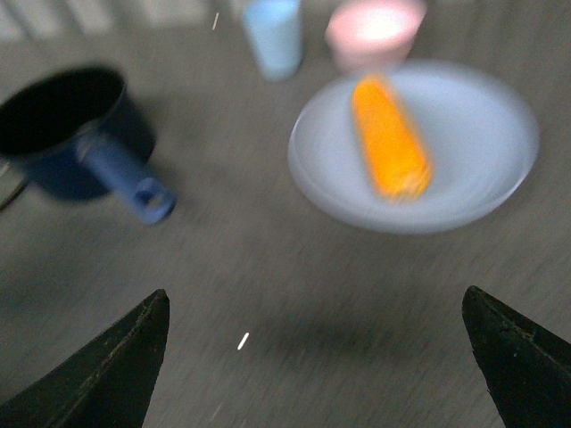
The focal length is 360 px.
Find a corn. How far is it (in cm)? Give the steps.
Location: (399, 165)
Edge pixels: (362, 147), (414, 129)
Apparent span = sqrt((414 - 362)^2 + (147 - 129)^2) = 55 px
Actual span ≈ 4.9 cm
Depth = focal length * actual span / apparent span = 360 * 4.9 / 55 = 32.1 cm
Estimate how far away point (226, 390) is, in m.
0.262
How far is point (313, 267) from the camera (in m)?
0.310
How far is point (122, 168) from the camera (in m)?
0.304
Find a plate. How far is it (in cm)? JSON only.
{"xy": [478, 129], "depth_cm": 35.9}
